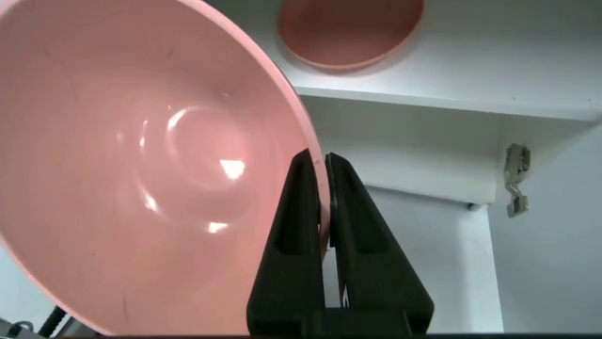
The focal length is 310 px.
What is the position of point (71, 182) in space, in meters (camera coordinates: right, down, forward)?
(-0.110, 0.005, 0.147)

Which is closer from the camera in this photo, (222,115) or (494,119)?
(222,115)

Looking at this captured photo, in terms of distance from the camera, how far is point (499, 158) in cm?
52.7

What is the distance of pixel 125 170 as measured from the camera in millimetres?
162

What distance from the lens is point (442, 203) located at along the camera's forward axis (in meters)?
0.661

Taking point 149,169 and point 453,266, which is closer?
point 149,169

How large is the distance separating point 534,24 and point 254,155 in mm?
350

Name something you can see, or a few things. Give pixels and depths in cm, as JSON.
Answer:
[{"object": "bowl", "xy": [141, 169], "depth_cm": 16.6}]

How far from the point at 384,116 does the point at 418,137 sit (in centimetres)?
7.7

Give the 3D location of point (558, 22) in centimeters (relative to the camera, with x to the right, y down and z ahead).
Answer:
(26.6, -15.4, 31.9)

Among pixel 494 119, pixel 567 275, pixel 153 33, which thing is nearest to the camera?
pixel 153 33

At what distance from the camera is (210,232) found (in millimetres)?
168

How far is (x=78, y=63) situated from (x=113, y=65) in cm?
1.3

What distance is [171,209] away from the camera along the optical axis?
0.170 meters

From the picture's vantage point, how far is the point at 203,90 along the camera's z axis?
0.491 ft

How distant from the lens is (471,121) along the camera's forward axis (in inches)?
22.41

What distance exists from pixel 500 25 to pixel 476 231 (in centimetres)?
43.6

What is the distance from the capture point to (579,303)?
1.033 feet
